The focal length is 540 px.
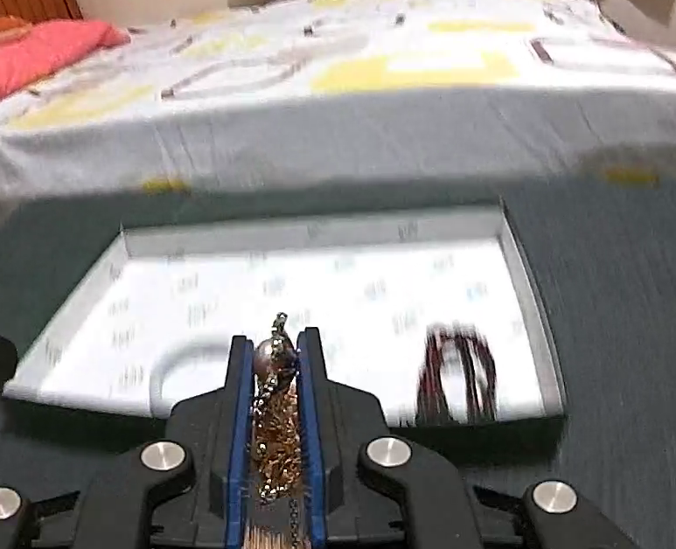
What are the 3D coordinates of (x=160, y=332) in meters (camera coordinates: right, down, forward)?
(-0.125, 0.043, 0.366)

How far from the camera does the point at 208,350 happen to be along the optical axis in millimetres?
343

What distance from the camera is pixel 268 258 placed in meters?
0.43

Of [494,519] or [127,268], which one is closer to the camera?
[494,519]

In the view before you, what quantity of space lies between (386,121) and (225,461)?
1.761 ft

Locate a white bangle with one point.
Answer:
(183, 368)

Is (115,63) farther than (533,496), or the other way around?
(115,63)

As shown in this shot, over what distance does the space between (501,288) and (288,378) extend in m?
0.28

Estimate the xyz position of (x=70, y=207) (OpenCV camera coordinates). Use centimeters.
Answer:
(-35.3, -8.4, 64.3)

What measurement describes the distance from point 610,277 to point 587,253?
1.45 inches

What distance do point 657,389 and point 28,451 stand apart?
372mm

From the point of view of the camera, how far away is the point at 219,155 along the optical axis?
0.63 m

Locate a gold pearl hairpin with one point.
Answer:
(276, 434)

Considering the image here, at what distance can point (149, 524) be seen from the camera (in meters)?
0.06

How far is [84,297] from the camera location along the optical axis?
1.269 ft

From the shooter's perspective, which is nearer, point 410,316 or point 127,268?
point 410,316

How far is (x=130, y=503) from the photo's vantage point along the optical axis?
0.215 feet

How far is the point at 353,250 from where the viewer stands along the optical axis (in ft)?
1.40

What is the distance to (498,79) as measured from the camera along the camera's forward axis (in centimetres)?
56.0
